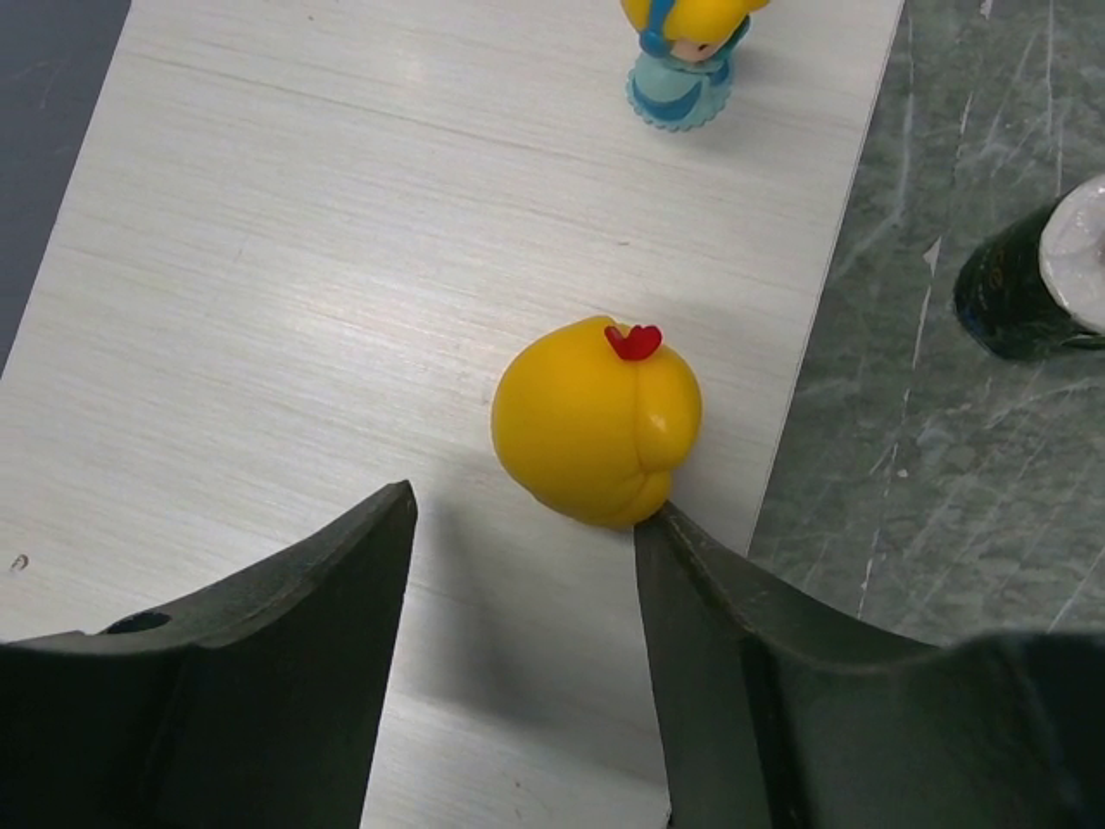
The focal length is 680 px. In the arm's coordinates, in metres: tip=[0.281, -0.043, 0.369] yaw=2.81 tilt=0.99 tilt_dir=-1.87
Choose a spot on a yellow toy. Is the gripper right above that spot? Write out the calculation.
Yellow toy: pixel (596, 410)
Where the gripper would land: (529, 498)
Offset right in the picture ≈ 0.016 m
Offset up in the picture ≈ 0.014 m
Picture right, in the arm's axes = (cos(yaw), sin(yaw)) = (cos(2.81), sin(2.81)) = (-0.946, 0.326)
Picture up, in the arm's axes = (-sin(yaw), cos(yaw)) = (-0.326, -0.946)
Move = offset right · picture right + offset up · picture up = 0.016 · (-0.946, 0.326) + 0.014 · (-0.326, -0.946) = (-0.020, -0.008) m
New position = tip + move = (0.281, -0.043) + (-0.020, -0.008) = (0.261, -0.051) m
Distance to move = √((-0.020)² + (-0.008)²) = 0.022 m
Lined up (within 0.02 m)? 0.022 ≥ 0.02, so no
